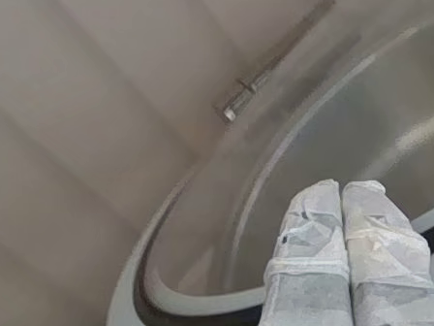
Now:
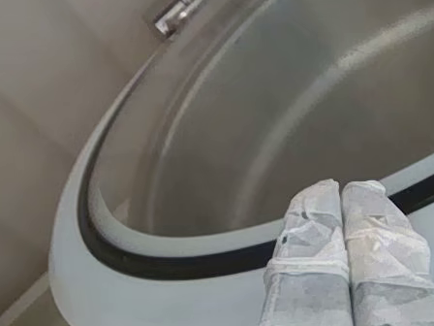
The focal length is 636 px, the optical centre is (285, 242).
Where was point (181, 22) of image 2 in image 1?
[248, 103]
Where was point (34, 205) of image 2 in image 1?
[100, 277]
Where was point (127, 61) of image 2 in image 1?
[190, 140]
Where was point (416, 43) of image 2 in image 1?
out of view
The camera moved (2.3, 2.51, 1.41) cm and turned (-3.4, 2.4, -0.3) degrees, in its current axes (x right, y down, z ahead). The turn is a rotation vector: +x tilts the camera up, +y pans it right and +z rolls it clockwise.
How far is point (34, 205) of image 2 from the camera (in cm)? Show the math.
Match in image 1: (100, 277)
Lens distortion: small
Without the rotation = (100, 277) rotated by (3.4, -2.4, 0.3) degrees = (71, 238)
Disparity in x = 71 - 34 = 37 px
Pixels from centre = 71 - 285 = -214 px
Depth = (focal length × move right - pixels from centre × move ahead) / disparity = (636 × 2.3 - (-214) × 1.41) / 37 = (1462.8 - (-301.74)) / 37 = 1764.54 / 37 = 47.7 cm
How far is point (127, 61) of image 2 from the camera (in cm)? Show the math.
Match in image 1: (190, 140)
Lens distortion: small
Without the rotation = (190, 140) rotated by (3.4, -2.4, 0.3) degrees = (162, 99)
Disparity in y = 99 - 61 = 38 px
Pixels from centre = 99 - 242 = -143 px
Depth = (focal length × move down - pixels from centre × move ahead) / disparity = (636 × 2.51 - (-143) × 1.41) / 38 = (1596.36 - (-201.63)) / 38 = 1797.99 / 38 = 47.3 cm
